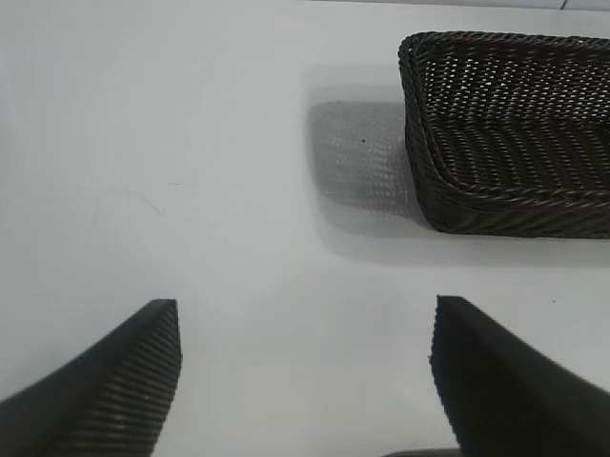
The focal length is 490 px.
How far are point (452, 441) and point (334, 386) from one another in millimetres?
87

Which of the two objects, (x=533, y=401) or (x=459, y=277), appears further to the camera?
(x=459, y=277)

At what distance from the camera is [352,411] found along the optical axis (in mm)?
341

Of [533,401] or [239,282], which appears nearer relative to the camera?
[533,401]

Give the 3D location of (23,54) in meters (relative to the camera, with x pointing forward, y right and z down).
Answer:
(0.540, -0.313, -0.176)

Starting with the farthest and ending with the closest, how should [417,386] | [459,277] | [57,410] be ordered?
[459,277], [417,386], [57,410]

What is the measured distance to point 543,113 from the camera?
0.51 metres

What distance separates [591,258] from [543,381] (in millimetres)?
414

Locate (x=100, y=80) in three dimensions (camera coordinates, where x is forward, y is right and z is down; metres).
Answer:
(0.526, -0.223, -0.145)

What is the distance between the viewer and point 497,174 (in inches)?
18.51

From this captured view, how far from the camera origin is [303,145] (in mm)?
495

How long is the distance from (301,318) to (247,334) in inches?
1.70

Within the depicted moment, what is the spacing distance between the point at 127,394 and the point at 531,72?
1.609ft

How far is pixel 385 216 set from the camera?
0.45 m

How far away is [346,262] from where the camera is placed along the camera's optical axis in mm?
415

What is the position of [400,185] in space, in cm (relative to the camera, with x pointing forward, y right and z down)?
(47.3, 8.6, -3.0)

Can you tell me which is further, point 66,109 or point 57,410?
point 66,109

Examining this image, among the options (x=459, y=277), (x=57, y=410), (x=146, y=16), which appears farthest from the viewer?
(x=146, y=16)

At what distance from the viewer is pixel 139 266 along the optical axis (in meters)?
0.39

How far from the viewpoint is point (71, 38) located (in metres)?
0.56

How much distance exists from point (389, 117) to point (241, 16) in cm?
24.1

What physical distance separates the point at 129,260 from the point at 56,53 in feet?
0.96

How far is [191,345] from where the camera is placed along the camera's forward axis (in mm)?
359
